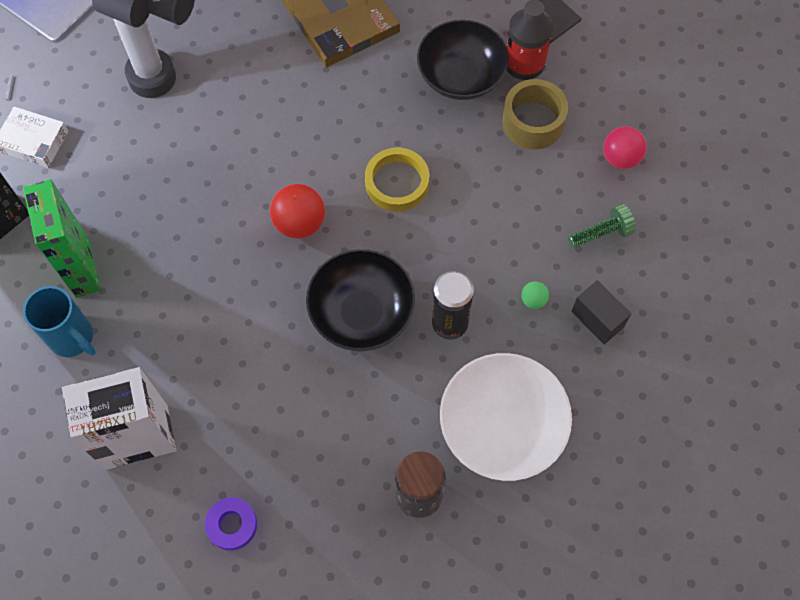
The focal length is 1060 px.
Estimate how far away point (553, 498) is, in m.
1.451
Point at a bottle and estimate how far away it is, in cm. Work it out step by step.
Position in the image: (529, 41)
Opposite edges: (508, 35), (549, 44)
Span in pixels = √((549 − 508)² + (44 − 35)²) = 42 px
Real span ≈ 6.5 cm
Depth = focal length × real span / span in pixels = 1060 × 6.5 / 42 = 164.0 cm
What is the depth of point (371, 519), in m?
1.441
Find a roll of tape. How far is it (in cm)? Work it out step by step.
Position in the image: (537, 95)
Opposite edges: (526, 147), (543, 80)
Span in pixels = √((543 − 526)² + (147 − 80)²) = 69 px
Real span ≈ 10.8 cm
Depth = focal length × real span / span in pixels = 1060 × 10.8 / 69 = 165.9 cm
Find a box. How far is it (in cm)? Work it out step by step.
Position in the image: (31, 137)
Opposite edges: (24, 159), (39, 115)
Span in pixels = √((39 − 24)² + (159 − 115)²) = 46 px
Real span ≈ 7.6 cm
Depth = focal length × real span / span in pixels = 1060 × 7.6 / 46 = 175.1 cm
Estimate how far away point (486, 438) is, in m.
1.479
